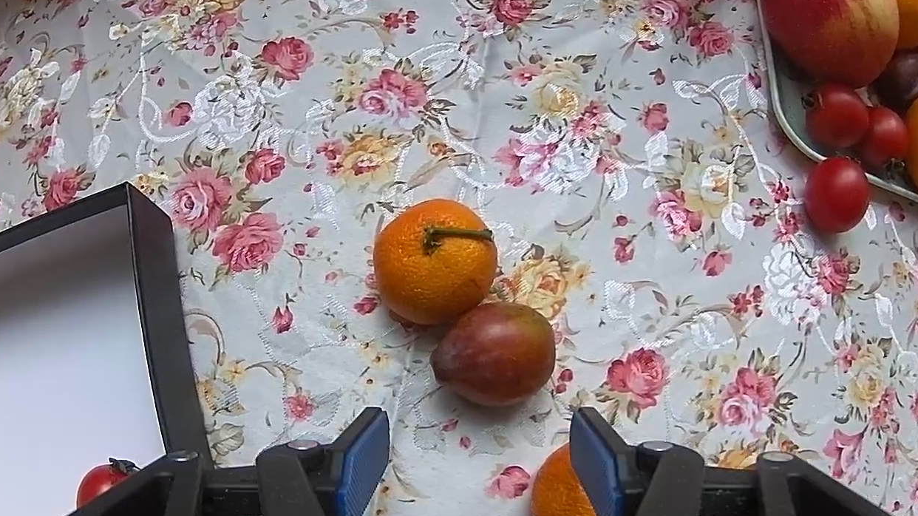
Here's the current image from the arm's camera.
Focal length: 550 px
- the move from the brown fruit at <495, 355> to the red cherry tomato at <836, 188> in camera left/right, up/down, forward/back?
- 15.3 cm right; 6.6 cm up; 3.4 cm forward
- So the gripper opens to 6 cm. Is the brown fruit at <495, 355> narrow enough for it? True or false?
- true
